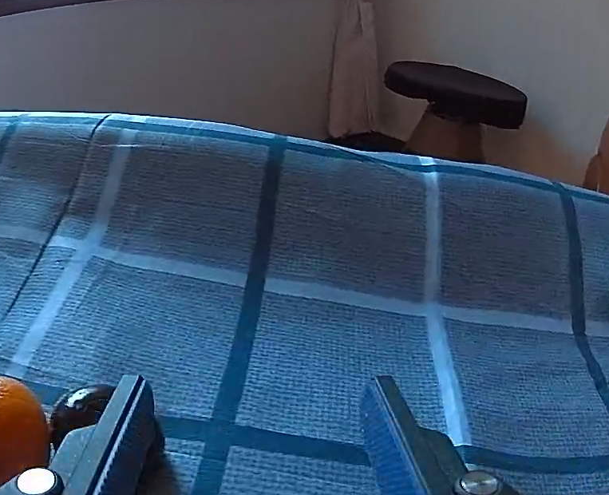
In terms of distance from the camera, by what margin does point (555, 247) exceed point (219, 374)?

Around 7.5 cm deeper.

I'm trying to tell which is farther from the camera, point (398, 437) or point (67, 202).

I'd go with point (67, 202).

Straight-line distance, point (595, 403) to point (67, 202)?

About 34.5 cm, straight-line.

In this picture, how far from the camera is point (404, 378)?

Close to 23.5 cm.

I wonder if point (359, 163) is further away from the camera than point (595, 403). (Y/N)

Y.

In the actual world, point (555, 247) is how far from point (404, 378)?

roughly 14.7 cm

